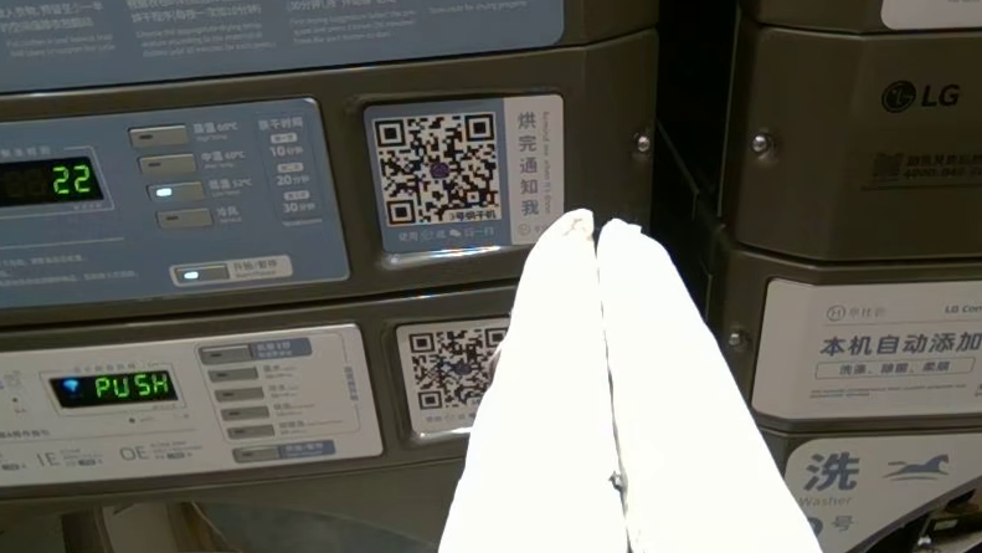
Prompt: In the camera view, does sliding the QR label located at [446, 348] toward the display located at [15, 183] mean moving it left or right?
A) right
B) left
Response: B

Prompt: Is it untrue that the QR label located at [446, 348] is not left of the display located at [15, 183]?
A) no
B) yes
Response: A

